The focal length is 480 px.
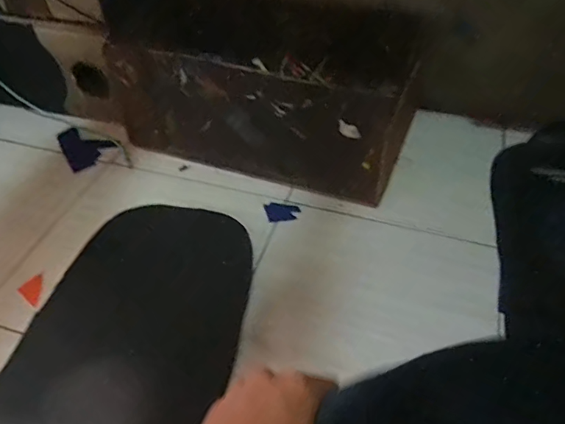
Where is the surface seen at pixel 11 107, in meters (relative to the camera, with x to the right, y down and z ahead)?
(-0.624, -0.240, 1.101)

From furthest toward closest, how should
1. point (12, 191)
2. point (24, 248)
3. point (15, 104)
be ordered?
point (15, 104)
point (12, 191)
point (24, 248)

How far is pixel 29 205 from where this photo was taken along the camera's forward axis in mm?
910

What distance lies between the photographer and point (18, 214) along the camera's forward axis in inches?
35.31

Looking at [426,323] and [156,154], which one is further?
[156,154]

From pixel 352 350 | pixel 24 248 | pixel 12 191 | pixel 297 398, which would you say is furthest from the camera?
pixel 12 191

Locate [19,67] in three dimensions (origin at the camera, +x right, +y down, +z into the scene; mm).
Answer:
(-576, -317, 1049)

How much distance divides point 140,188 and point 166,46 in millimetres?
275

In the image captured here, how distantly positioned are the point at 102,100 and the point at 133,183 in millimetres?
236

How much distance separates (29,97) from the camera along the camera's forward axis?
1088mm

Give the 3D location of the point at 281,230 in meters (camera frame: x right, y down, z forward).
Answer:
(-0.002, 0.033, 0.884)

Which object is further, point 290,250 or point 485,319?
point 290,250

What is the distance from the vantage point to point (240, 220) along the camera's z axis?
88.3 cm

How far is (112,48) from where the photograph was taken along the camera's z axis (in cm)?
95.6

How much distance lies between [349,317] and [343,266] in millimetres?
102

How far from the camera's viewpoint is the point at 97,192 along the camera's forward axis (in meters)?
0.923

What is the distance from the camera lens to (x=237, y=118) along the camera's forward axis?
92.0 cm

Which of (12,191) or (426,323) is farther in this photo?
(12,191)

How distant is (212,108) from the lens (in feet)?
3.057

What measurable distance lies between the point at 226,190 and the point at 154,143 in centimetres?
25.6

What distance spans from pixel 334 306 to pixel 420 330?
14.6 cm

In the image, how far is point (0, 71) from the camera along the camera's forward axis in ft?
3.467

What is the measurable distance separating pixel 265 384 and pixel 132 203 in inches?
26.86
